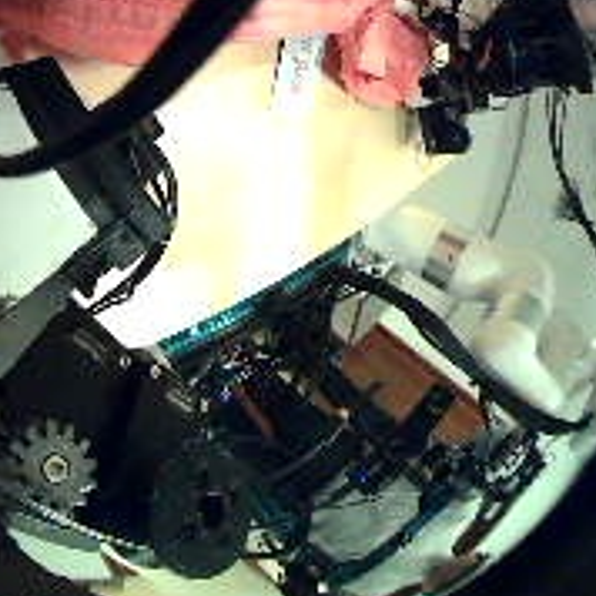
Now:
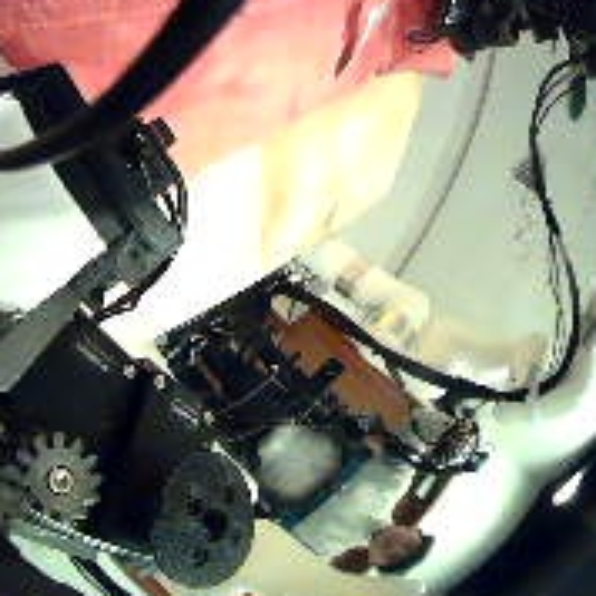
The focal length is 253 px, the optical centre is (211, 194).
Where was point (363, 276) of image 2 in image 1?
[463, 249]
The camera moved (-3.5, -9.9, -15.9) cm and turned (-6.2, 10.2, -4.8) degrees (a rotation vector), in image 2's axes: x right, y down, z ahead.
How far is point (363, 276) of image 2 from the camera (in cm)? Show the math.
Same point in image 1: (463, 249)
Lens distortion: too large to triangulate
Depth by eye ~ 45.3 cm
